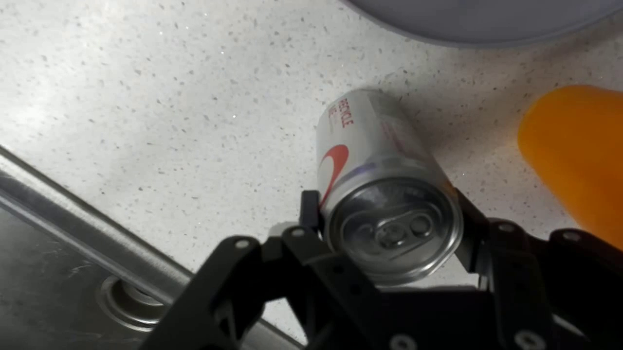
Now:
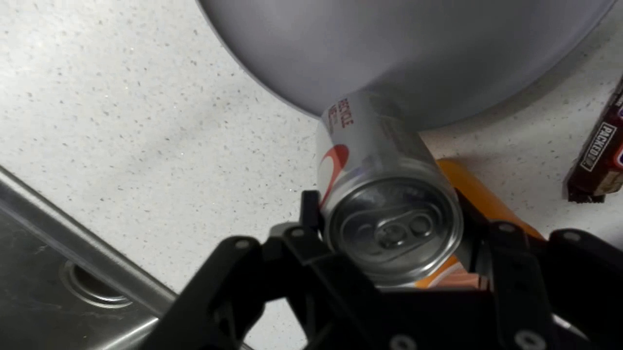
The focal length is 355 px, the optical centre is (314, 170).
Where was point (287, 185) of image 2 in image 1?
hidden
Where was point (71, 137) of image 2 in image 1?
[98, 110]
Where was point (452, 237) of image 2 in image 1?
moved
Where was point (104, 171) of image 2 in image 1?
[140, 151]
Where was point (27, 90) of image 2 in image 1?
[40, 52]
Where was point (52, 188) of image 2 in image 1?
[81, 181]
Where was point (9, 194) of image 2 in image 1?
[31, 194]
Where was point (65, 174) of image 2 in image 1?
[95, 161]
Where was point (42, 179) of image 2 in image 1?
[67, 170]
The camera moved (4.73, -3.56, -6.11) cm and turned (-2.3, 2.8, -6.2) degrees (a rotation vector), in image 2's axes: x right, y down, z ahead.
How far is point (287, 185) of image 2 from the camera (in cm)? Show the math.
In image 1: hidden, so can't triangulate
Depth by eye ~ 29.7 cm
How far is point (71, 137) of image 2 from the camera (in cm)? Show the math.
In image 1: (98, 110)
Lens distortion: small
Corrected for the turn = (98, 110) rotated by (2.3, -2.8, 6.2) degrees = (80, 68)
Shift in y = 68 - 137 = -69 px
Pixels from centre = 68 - 170 = -102 px
Depth = (focal length * move down - pixels from centre * move ahead) / shift = (355 * (-3.56) - (-102) * (-6.11)) / (-69) = (-1263.8 - 623.22) / (-69) = -1887.02 / (-69) = 27.3 cm
